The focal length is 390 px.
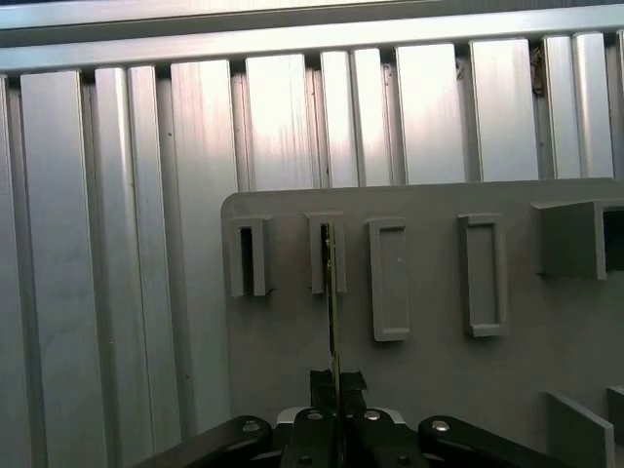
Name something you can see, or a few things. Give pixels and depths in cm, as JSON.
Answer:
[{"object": "grey holder tray", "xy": [429, 390], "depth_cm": 19.5}]

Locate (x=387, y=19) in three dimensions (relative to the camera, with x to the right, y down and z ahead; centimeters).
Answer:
(4.1, -11.7, 20.3)

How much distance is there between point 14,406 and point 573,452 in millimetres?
279

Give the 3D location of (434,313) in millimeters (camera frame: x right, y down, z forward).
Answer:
(62, 37, 194)

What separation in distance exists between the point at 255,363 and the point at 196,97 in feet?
0.465

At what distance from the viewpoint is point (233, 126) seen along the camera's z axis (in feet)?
0.677

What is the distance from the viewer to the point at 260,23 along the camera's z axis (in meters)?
0.203

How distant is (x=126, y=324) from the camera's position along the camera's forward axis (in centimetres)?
20.2

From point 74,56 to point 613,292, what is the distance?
30.7 cm

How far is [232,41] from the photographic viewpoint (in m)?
0.203

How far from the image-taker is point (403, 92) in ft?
0.665

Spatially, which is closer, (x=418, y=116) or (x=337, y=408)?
(x=337, y=408)

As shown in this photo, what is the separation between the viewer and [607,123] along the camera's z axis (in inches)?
7.99

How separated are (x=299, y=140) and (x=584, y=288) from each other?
164mm

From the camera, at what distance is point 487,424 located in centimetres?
19.5

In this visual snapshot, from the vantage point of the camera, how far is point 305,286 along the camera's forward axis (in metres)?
0.194

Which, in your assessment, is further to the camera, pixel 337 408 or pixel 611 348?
pixel 611 348
